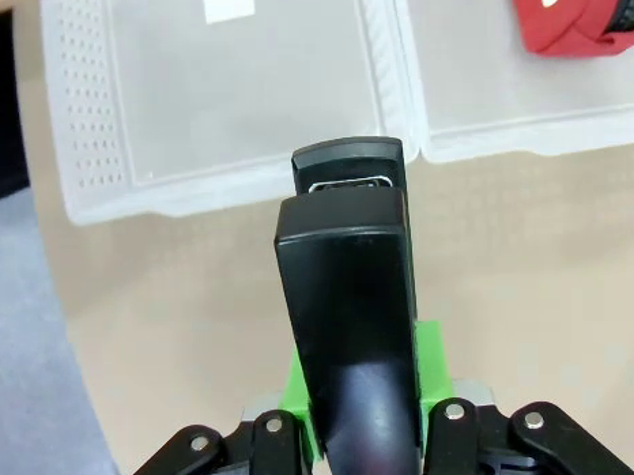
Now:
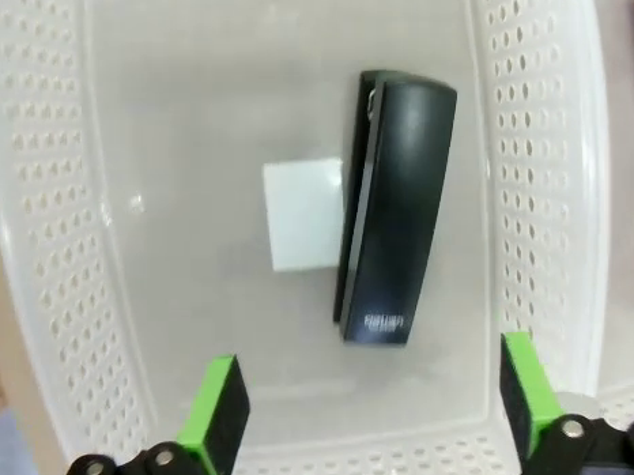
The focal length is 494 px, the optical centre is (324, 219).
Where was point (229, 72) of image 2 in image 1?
out of view
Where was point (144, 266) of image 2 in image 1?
[129, 32]
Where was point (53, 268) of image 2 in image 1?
[69, 9]
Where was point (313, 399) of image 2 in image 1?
[240, 117]
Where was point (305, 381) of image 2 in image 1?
[233, 102]
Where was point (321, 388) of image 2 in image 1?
[245, 107]
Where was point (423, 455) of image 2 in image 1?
hidden
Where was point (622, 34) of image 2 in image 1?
out of view
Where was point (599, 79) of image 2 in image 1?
out of view
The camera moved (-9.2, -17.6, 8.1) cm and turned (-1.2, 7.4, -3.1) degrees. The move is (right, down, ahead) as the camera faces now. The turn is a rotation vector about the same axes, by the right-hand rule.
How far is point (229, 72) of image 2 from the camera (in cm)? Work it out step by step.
In image 1: out of view, so can't triangulate
Depth by eye ≈ 21.3 cm
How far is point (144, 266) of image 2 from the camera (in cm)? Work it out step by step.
In image 1: (129, 32)
Lens distortion: too large to triangulate
Depth by eye ≈ 22.4 cm
